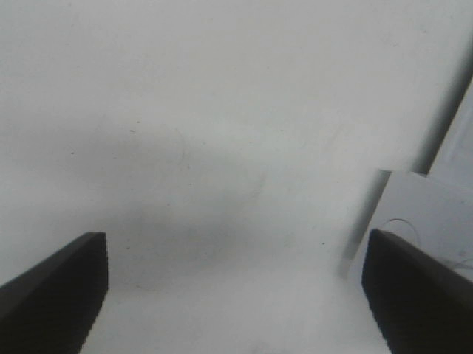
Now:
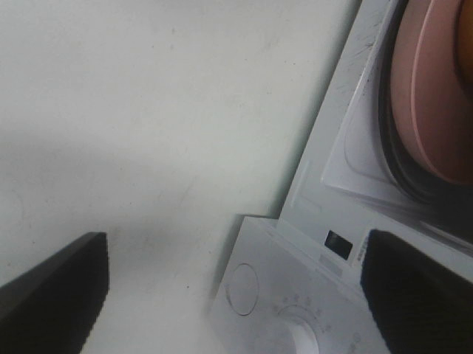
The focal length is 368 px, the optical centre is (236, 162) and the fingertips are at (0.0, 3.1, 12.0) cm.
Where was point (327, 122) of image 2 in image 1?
out of view
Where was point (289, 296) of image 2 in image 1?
[467, 249]
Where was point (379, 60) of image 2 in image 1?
out of view
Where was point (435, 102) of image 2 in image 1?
out of view
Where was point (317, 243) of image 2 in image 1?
out of view
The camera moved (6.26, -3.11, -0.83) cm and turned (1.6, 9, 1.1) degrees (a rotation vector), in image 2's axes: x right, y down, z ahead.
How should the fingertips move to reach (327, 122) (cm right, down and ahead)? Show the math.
Same point in image 1: out of view, so can't triangulate
Estimated depth: about 28.1 cm
Right of the camera: about 6.8 cm
Down from the camera: about -3.1 cm
Offset = (right, down, depth) - fingertips = (6.8, -3.1, 28.1) - (0.0, 3.1, 12.0) = (6.8, -6.2, 16.1) cm
Is that point where the fingertips would close? no
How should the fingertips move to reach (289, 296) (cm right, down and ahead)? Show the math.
Same point in image 1: (467, 249)
Lens distortion: small
Corrected for the turn = (467, 249) rotated by (-1.6, -9, -1.1) degrees = (396, 249)
Parallax in x = 396 - 289 = 107 px
Pixels from centre = 396 - 236 = 160 px
Depth = (focal length * move right - pixels from centre * move ahead) / parallax = (368 * 6.26 - 160 * (-0.83)) / 107 = (2303.68 - (-132.8)) / 107 = 2436.48 / 107 = 22.8 cm
Right of the camera = (x - centre x) * depth / focal length = (289 - 236) * 22.8 / 368 = 3.3 cm
Down from the camera = (y - centre y) * depth / focal length = (296 - 162) * 22.8 / 368 = 8.3 cm
Offset = (right, down, depth) - fingertips = (3.3, 8.3, 22.8) - (0.0, 3.1, 12.0) = (3.3, 5.2, 10.8) cm
Is that point where the fingertips would close? no
